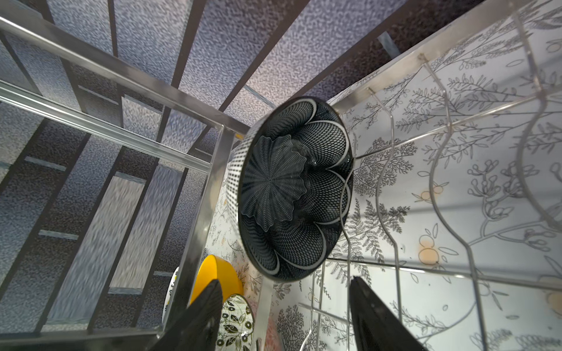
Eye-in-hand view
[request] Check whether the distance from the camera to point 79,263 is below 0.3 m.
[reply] No
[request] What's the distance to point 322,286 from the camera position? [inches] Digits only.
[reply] 8.0
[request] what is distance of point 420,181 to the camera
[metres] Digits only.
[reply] 0.164
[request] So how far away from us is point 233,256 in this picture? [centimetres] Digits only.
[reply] 39.6
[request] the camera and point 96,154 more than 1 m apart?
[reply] No
